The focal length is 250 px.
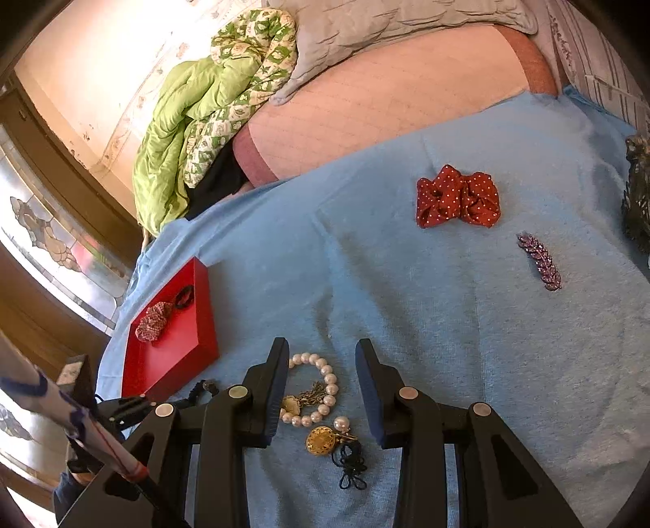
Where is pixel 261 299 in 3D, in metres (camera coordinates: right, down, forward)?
(-0.075, 0.024, 0.309)

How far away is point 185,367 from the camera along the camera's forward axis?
0.272 m

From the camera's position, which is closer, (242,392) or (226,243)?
(242,392)

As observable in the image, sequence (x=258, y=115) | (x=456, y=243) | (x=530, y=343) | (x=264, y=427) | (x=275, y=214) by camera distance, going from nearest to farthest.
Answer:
(x=264, y=427) → (x=530, y=343) → (x=456, y=243) → (x=275, y=214) → (x=258, y=115)

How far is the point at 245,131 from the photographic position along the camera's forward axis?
50.3 centimetres

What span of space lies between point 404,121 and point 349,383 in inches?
18.41

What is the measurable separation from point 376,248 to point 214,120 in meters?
0.536

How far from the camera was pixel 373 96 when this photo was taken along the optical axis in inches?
14.95

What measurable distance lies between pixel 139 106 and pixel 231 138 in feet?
2.006

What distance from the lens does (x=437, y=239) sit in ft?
0.720

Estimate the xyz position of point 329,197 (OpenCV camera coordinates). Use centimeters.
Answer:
(1.4, -12.9, 37.4)

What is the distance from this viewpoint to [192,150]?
0.574m

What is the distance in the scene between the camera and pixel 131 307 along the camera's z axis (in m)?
0.542

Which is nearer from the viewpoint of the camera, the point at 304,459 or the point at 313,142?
the point at 304,459

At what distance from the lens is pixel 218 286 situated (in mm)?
390

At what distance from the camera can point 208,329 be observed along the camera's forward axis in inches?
12.09

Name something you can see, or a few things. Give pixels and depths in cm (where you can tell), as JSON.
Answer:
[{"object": "red polka-dot scrunchie", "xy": [457, 197], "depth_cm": 19.5}, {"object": "pearl bracelet", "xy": [317, 390]}, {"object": "blue cloth", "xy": [447, 325], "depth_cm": 17.0}, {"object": "purple leaf hair clip", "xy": [540, 260]}, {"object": "gold pendant", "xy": [321, 441], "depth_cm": 16.0}]

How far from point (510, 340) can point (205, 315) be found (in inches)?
13.96
